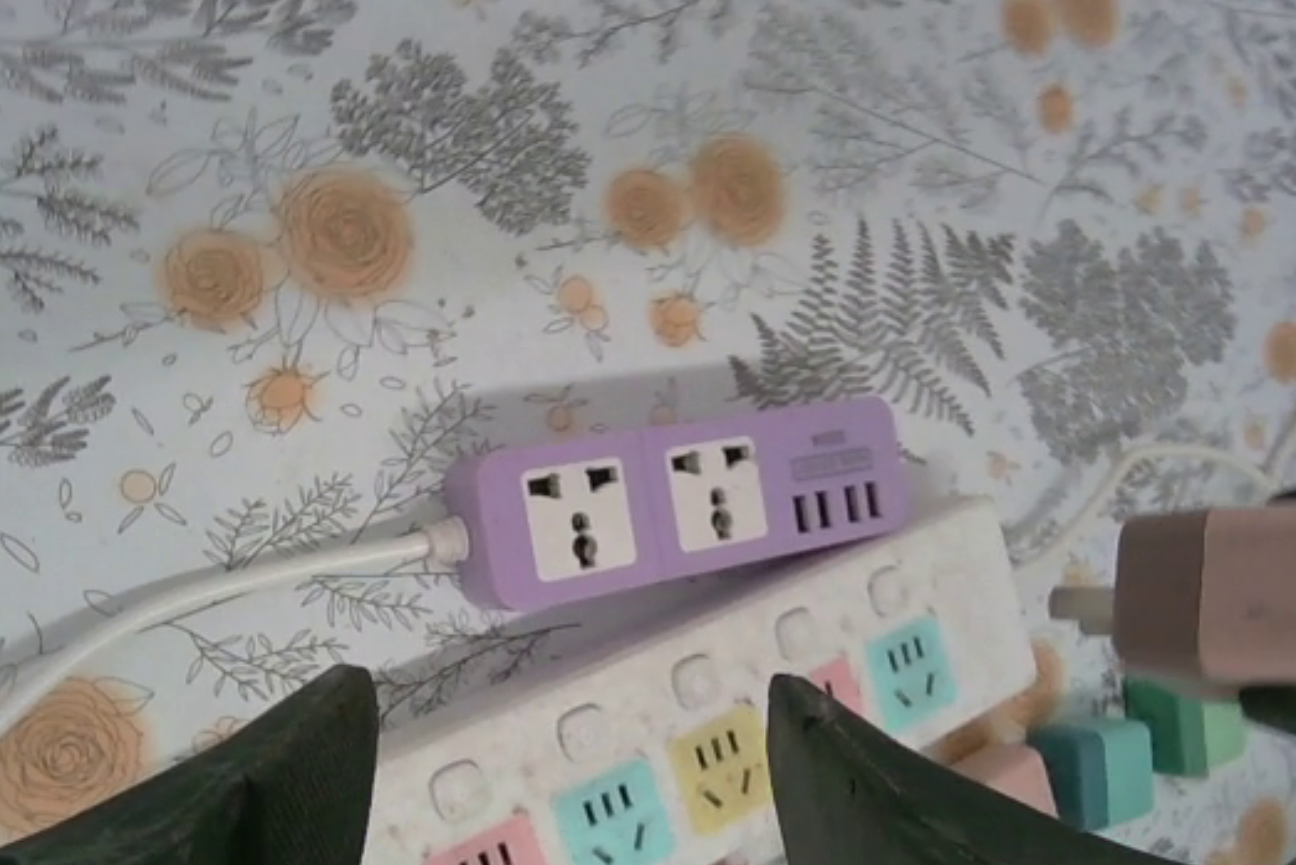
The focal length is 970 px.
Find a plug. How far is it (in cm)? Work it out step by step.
Pixel: (1232, 596)
Opposite edges: (1204, 512), (1213, 695)
Span in pixels = √((1213 - 1204)² + (695 - 512)²) = 183 px
True span ≈ 2.9 cm
Depth = focal length · true span / span in pixels = 970 · 2.9 / 183 = 15.4 cm
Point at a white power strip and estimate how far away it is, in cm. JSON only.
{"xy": [551, 801], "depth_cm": 29.1}
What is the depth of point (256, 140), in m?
0.29
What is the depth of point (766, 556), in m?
0.32
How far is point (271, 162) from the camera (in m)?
0.29
